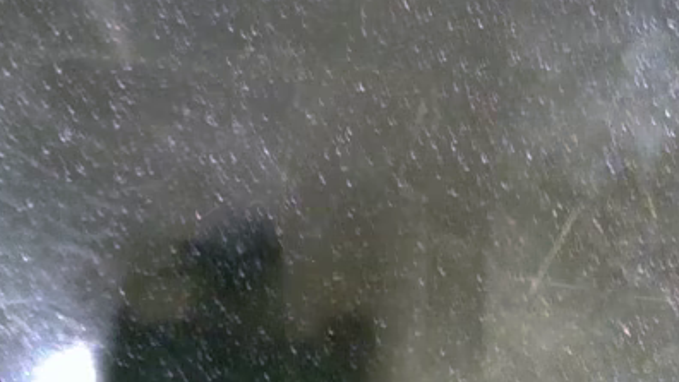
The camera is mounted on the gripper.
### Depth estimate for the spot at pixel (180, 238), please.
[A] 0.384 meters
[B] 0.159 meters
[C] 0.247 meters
B

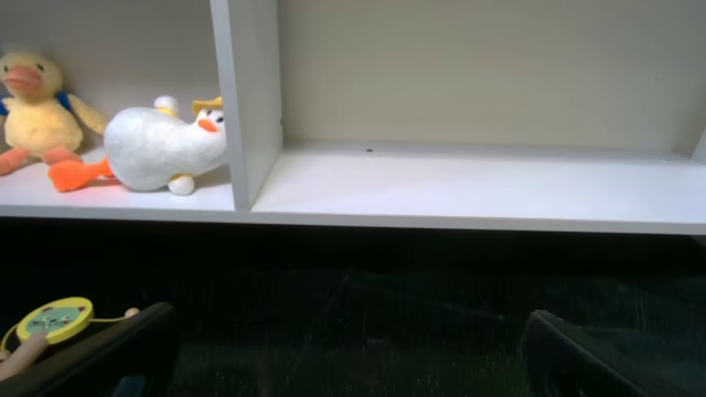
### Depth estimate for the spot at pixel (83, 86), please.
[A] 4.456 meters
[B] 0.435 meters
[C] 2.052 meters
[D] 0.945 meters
B

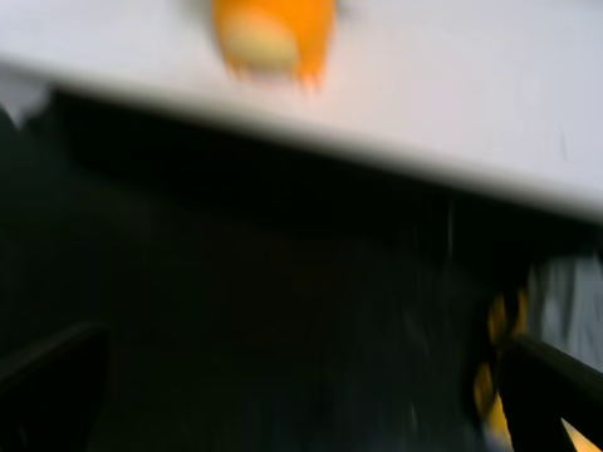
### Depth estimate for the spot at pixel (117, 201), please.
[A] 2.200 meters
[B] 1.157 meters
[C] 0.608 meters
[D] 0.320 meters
D

